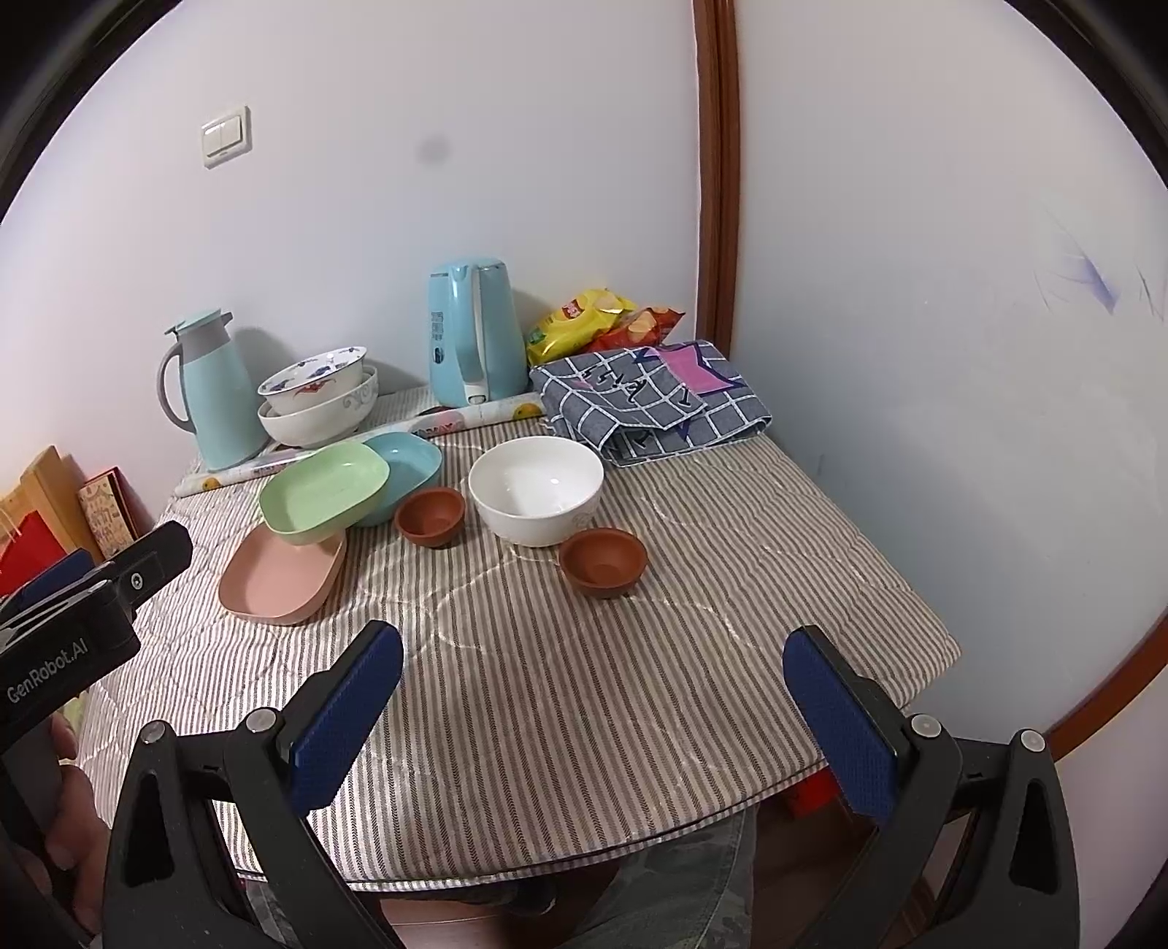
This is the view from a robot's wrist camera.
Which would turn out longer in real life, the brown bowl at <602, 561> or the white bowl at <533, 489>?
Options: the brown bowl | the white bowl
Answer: the white bowl
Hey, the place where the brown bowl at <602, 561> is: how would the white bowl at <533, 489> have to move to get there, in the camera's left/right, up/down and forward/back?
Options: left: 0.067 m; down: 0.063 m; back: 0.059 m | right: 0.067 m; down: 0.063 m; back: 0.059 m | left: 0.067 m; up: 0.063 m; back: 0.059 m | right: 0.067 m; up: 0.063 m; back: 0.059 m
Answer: right: 0.067 m; down: 0.063 m; back: 0.059 m
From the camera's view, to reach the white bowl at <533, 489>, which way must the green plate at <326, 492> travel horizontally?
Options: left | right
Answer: right
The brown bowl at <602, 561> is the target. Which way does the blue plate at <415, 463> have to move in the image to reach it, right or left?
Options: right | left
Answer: right
